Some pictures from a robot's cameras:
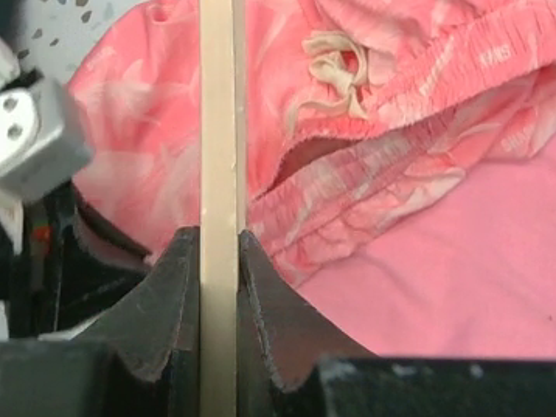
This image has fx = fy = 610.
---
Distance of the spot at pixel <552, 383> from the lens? 1.4 inches
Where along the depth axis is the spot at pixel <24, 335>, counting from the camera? 12.3 inches
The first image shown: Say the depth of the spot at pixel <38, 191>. 10.5 inches
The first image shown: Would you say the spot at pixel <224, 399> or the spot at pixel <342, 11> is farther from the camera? the spot at pixel <342, 11>
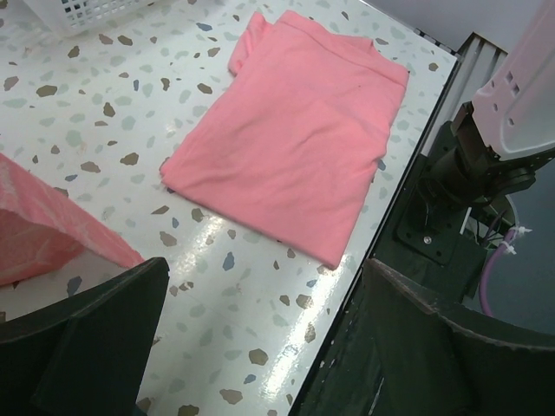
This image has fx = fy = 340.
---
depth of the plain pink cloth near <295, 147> 15.7 inches
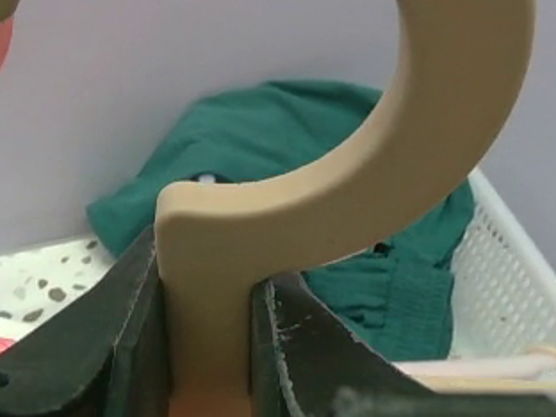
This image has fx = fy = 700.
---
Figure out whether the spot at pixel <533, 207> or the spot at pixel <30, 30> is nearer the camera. the spot at pixel <30, 30>
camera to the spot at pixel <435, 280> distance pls 22.9 inches
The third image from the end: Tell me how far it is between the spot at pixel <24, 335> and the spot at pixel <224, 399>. 9.7 inches
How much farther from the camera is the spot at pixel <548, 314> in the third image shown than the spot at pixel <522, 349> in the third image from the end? 5.6 inches
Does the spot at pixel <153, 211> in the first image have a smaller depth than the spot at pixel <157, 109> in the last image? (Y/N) Y
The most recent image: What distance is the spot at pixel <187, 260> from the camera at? 4.2 inches
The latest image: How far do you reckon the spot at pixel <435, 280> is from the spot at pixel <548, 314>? 3.5 inches
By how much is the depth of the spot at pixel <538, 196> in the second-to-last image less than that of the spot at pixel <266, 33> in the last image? 9.4 inches
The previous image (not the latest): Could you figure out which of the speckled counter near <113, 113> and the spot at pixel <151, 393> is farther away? the speckled counter near <113, 113>
